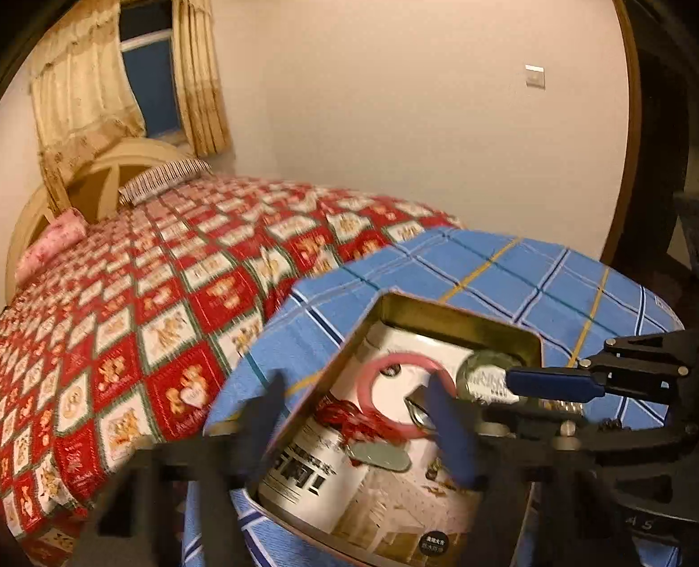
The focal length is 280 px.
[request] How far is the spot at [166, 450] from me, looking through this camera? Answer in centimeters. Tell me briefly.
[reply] The spot at [166, 450] is at a depth of 6.5 centimeters.
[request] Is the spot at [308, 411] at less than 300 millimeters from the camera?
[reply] yes
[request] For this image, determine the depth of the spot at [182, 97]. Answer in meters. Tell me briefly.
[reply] The camera is separated from the spot at [182, 97] by 1.352 meters.
